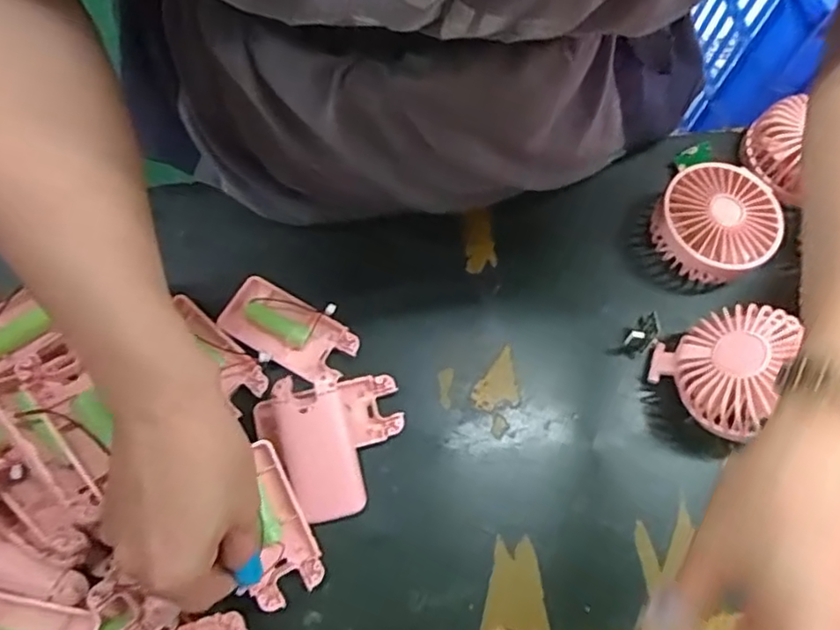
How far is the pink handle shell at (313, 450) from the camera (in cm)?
38.2
